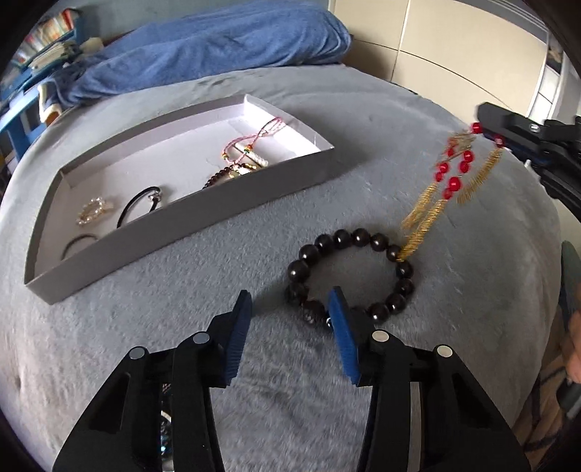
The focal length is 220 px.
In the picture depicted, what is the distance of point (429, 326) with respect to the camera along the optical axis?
0.121 m

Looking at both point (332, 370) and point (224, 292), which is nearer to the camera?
point (332, 370)

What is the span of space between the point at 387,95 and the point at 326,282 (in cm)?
62.8

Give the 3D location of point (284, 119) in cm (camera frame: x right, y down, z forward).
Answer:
(-0.7, -13.7, 22.9)

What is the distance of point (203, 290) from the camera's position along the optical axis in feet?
0.432

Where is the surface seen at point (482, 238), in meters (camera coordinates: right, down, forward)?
(0.209, -0.002, 0.177)

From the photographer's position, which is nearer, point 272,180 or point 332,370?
point 332,370

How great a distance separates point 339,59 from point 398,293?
1084 mm

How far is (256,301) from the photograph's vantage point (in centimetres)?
13.0

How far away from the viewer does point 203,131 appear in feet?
0.839

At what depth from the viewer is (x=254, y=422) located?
3.37 inches

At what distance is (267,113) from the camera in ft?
0.816

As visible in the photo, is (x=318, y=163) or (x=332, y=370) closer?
(x=332, y=370)

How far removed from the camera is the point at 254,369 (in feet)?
0.344

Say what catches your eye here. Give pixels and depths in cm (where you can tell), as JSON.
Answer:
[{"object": "dark beaded bracelet", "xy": [349, 239]}, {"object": "ornament", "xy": [447, 178]}, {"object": "blue blanket", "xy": [218, 47]}, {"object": "bed", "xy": [147, 341], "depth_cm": 10.6}, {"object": "white tray", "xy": [202, 220], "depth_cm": 15.4}]

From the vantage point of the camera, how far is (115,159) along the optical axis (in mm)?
214

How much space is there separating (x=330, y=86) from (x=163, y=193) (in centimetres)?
53.1
